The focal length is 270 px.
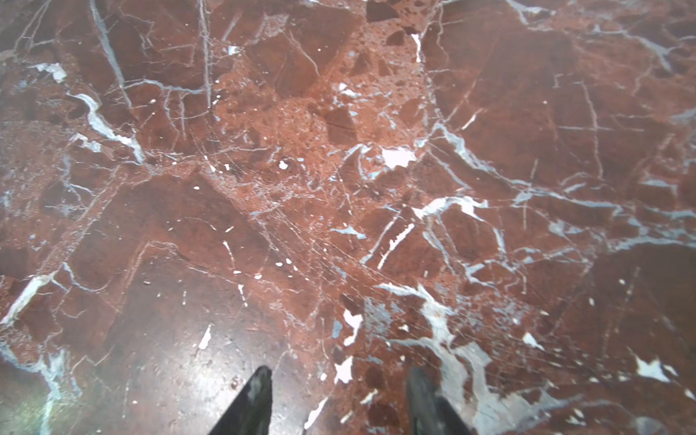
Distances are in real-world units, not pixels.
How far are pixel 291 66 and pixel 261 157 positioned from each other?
0.262 ft

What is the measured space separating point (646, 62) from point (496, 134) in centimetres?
10.5

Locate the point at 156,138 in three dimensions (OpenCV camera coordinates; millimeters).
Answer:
(-153, -59, 210)

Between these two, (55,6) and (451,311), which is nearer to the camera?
(451,311)

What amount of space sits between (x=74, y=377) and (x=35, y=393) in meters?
0.03

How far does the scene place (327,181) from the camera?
18.0 centimetres

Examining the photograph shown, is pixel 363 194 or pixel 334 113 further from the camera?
pixel 334 113

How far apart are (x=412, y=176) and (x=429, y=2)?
14.9 centimetres

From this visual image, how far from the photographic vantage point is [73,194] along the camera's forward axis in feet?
0.66

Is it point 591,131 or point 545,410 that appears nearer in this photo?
point 545,410

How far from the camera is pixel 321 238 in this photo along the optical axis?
0.17m

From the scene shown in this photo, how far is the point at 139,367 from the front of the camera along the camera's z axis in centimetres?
15.2

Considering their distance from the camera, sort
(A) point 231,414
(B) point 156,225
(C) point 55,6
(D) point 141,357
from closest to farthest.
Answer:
(A) point 231,414 < (D) point 141,357 < (B) point 156,225 < (C) point 55,6

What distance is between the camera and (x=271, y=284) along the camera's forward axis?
160 mm

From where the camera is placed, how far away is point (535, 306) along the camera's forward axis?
14.3 cm

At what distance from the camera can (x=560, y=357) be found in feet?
0.44

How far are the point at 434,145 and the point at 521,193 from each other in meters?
0.06

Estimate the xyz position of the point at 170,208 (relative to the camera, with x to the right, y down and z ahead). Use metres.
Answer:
(-0.126, -0.006, 0.186)

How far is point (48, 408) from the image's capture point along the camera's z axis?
149 millimetres

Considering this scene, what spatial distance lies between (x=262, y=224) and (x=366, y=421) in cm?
12.0

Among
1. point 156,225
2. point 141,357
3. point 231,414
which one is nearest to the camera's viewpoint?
point 231,414

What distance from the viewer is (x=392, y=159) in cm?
18.0

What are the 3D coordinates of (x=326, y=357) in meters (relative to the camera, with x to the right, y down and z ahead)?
(-0.012, 0.071, 0.144)
